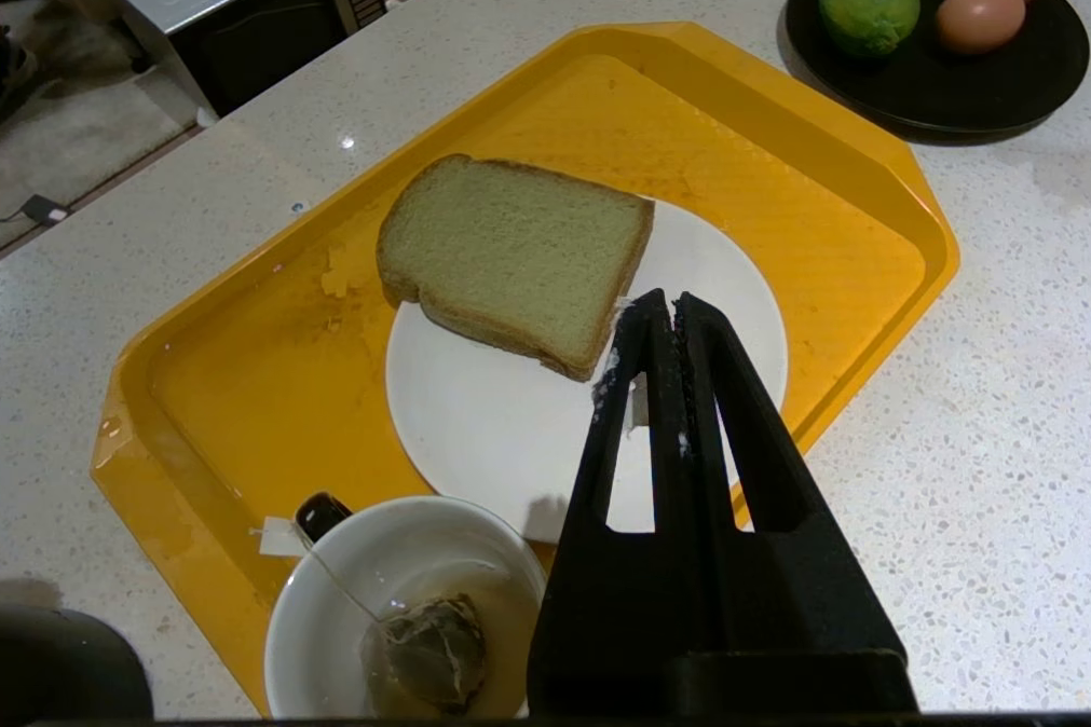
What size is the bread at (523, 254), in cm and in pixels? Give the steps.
Actual size ≈ 13.3 cm
Opposite edges: (394, 203), (623, 294)
Apparent size = √((623 - 394)² + (294 - 203)²) = 246 px
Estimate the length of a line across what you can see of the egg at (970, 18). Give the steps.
Actual size ≈ 5.7 cm
Opposite edges: (937, 18), (1024, 18)
Apparent size = 1024 - 937 = 87 px
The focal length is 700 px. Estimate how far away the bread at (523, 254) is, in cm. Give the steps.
Depth = focal length · actual size / apparent size = 700 · 13.3 / 246 = 37.8 cm
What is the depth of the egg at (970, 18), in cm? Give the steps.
Depth = focal length · actual size / apparent size = 700 · 5.7 / 87 = 45.9 cm
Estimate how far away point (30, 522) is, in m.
0.34
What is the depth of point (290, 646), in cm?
22.5
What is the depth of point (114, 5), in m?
1.60
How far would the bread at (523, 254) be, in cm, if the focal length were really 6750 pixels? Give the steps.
Depth = focal length · actual size / apparent size = 6750 · 13.3 / 246 = 364.9 cm
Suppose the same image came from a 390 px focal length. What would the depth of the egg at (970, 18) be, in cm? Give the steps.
Depth = focal length · actual size / apparent size = 390 · 5.7 / 87 = 25.6 cm
